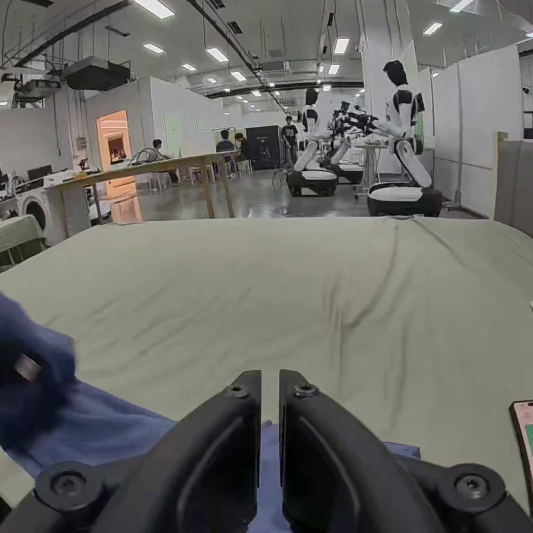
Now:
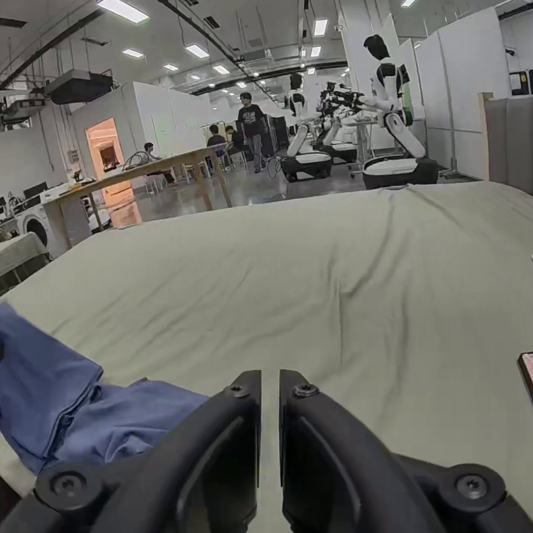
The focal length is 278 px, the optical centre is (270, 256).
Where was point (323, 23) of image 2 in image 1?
[344, 41]
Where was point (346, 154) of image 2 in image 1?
[351, 175]
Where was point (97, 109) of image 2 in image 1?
[111, 100]
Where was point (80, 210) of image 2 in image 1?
[81, 199]
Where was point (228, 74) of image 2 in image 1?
[244, 81]
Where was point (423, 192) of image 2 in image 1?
[429, 226]
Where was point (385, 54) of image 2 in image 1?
[403, 80]
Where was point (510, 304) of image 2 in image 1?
[506, 350]
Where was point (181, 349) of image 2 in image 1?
[177, 363]
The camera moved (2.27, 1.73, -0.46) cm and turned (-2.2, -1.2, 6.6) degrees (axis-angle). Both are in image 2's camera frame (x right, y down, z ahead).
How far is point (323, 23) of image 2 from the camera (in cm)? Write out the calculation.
Match in image 1: (344, 41)
Lens distortion: too large to triangulate
Estimated depth ≈ 508.4 cm
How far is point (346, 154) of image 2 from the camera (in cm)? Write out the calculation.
Match in image 1: (351, 175)
Lens distortion: too large to triangulate
Estimated depth ≈ 449.5 cm
